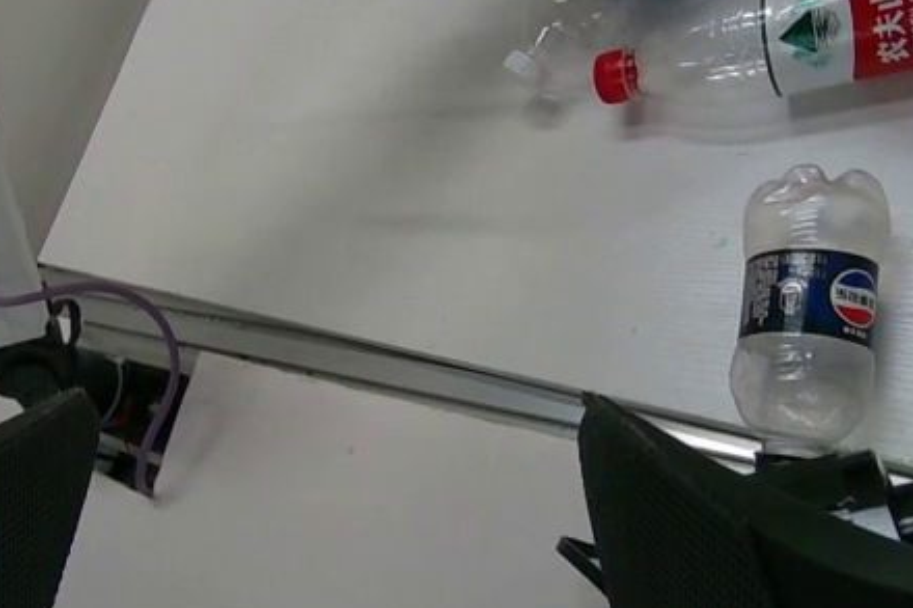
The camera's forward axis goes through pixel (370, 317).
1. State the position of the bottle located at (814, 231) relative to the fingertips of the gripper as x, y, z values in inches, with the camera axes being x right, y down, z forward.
(8.3, -2.2, 8.6)
